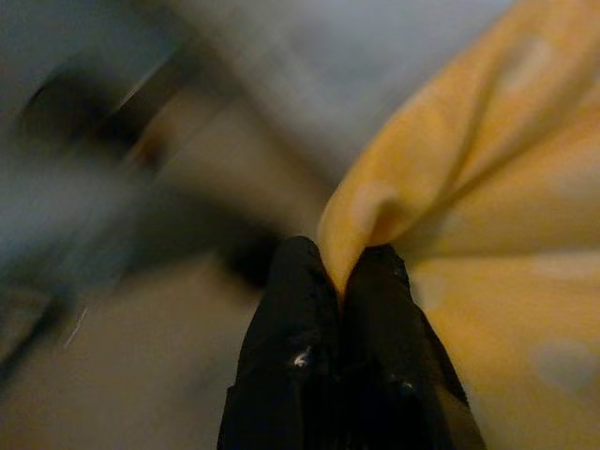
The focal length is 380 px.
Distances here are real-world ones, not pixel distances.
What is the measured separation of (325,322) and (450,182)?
3.9 centimetres

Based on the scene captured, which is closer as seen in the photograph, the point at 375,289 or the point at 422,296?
the point at 375,289

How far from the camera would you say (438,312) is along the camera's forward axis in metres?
0.088

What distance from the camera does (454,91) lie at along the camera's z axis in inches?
3.15

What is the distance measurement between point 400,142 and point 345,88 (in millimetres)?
152

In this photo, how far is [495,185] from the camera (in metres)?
0.080

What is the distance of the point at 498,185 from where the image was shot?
3.16 inches

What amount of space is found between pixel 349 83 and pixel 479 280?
15.4 cm

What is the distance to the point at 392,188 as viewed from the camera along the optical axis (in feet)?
0.241

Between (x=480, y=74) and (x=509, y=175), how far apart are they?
22mm

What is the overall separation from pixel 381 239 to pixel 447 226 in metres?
0.017

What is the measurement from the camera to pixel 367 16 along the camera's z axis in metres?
0.172

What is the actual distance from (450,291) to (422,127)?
3.9 centimetres

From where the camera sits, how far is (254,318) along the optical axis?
0.226 ft

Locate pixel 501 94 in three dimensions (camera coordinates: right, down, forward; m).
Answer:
(0.042, -0.027, 0.079)

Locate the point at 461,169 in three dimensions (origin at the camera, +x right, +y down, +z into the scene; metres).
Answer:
(0.034, -0.011, 0.079)

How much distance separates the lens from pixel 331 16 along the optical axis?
0.634 feet

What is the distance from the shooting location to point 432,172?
0.245 feet

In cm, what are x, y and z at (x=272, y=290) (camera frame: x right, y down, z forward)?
(-0.5, 1.2, 7.0)
